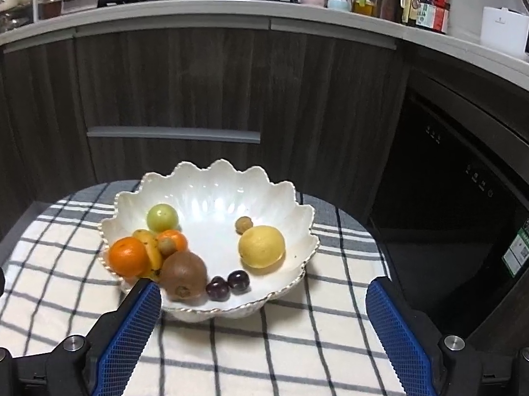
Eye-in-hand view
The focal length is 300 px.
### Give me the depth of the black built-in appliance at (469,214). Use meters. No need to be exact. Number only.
0.48

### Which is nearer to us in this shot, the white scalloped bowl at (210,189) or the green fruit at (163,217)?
green fruit

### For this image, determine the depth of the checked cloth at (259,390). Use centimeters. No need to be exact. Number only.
27

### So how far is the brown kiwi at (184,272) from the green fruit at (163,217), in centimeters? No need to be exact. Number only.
11

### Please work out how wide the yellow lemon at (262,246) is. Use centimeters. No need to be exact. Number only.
6

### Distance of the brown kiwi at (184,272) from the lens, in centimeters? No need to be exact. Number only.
33

